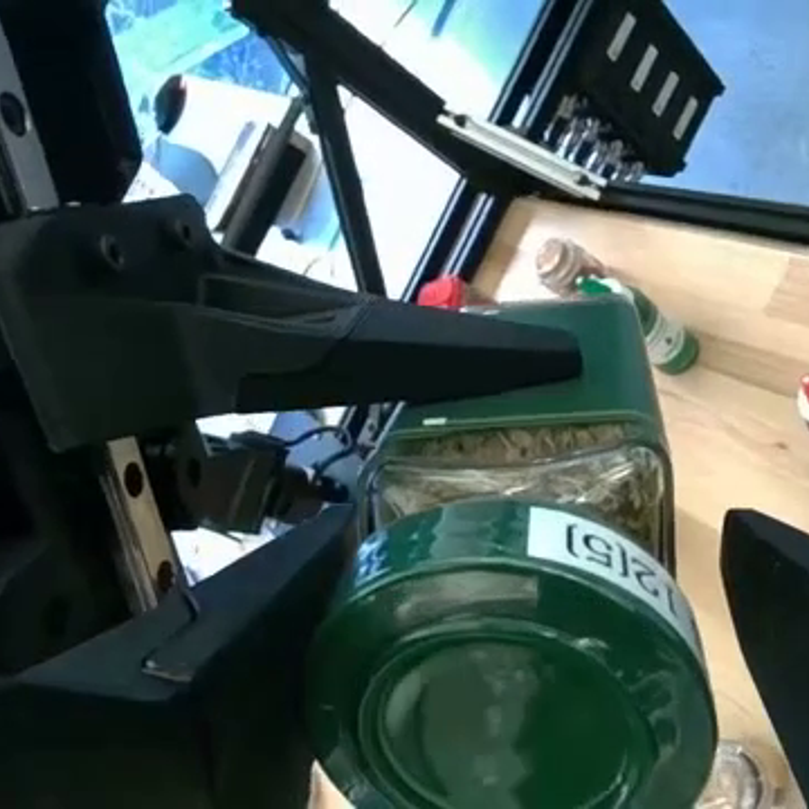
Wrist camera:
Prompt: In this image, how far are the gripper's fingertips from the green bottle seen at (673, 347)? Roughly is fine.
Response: 41cm

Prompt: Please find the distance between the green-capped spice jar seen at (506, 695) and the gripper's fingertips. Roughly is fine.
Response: 4cm

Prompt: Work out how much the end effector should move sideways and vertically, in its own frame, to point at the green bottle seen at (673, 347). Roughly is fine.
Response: right by 12cm and down by 7cm

